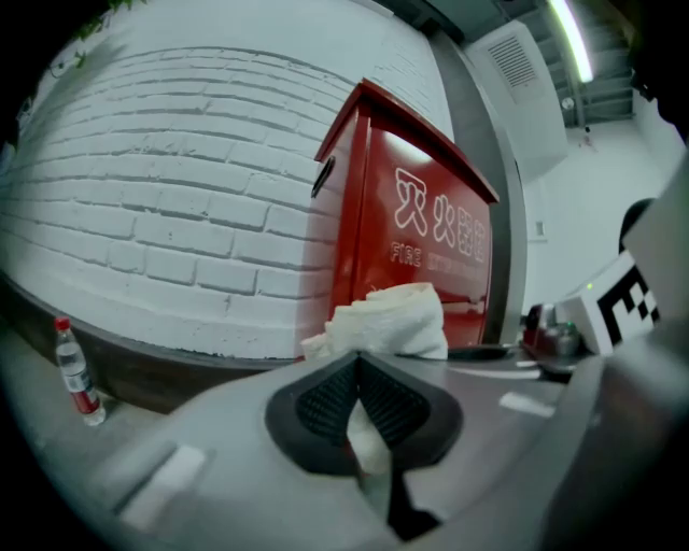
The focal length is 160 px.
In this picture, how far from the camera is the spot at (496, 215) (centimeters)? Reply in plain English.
The distance between the lens and the spot at (496, 215) is 40.9cm.
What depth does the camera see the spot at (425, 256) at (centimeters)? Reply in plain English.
Looking through the camera, the spot at (425, 256) is about 16.3cm away.
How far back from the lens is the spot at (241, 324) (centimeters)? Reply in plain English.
In camera coordinates, the spot at (241, 324) has a depth of 28.4cm.
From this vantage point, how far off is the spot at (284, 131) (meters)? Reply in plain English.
In camera coordinates, the spot at (284, 131) has a depth of 0.295m.
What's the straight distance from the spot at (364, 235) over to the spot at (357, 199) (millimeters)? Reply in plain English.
Straight-line distance, the spot at (364, 235) to the spot at (357, 199): 31mm.
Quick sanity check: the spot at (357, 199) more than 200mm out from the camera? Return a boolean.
False
